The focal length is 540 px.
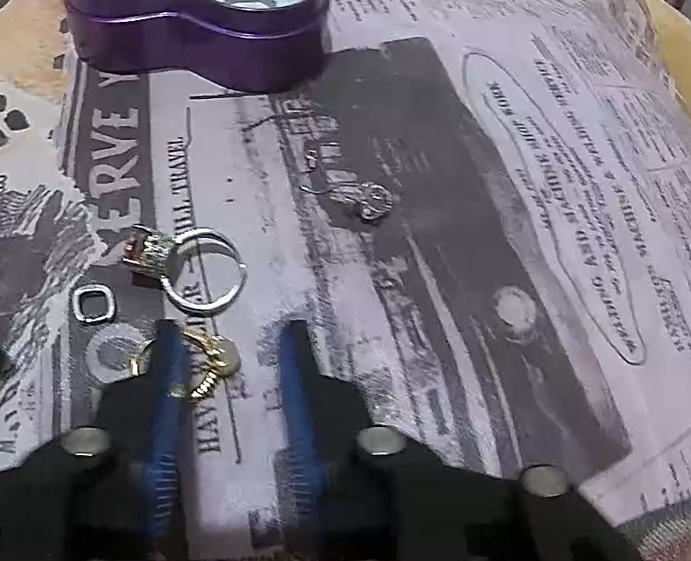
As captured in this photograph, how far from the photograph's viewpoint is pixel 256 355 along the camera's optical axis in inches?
4.95

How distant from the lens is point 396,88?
186 mm

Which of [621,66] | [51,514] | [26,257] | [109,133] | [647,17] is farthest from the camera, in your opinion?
[647,17]

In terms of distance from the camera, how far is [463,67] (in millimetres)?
198

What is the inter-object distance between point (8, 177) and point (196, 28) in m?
0.08

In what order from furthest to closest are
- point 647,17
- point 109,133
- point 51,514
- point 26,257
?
point 647,17 > point 109,133 > point 26,257 > point 51,514

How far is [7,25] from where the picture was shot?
17.4 cm

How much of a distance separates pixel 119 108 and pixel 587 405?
0.17 m

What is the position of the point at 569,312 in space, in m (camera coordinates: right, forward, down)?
(0.066, 0.148, 0.011)

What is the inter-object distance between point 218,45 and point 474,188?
0.316 ft

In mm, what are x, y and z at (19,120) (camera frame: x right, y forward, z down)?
(-108, 152, -53)

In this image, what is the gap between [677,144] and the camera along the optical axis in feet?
0.69

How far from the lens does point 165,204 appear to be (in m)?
0.14

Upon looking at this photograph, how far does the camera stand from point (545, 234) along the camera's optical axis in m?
0.16

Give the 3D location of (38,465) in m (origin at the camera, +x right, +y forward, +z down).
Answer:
(-0.043, 0.067, 0.029)

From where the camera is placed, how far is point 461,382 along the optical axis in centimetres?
12.9

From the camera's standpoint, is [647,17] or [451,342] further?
[647,17]

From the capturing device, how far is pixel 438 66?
19.6cm

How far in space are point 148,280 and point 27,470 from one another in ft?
0.24

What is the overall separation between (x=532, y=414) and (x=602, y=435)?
23 mm

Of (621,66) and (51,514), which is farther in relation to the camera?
(621,66)

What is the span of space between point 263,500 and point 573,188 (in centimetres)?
14.0
